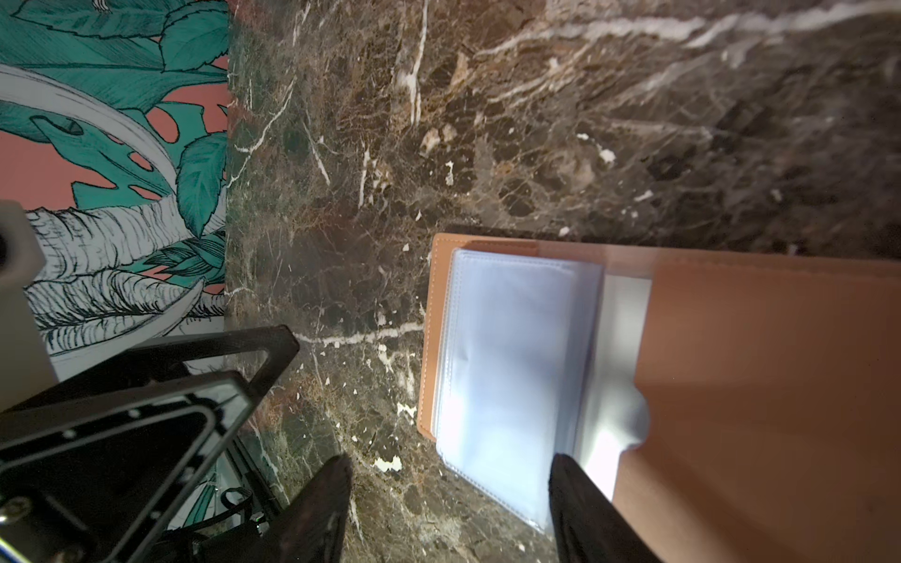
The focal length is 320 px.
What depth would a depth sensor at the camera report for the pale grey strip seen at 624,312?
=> 11.0 cm
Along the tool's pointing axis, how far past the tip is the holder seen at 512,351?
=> 4.6 cm
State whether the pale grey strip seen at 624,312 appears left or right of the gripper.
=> right
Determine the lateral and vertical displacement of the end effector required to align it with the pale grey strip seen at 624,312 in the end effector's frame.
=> 6.3 cm to the right / 3.2 cm up
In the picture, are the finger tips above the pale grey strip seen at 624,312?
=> no
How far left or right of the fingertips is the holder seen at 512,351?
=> 2.9 cm to the right
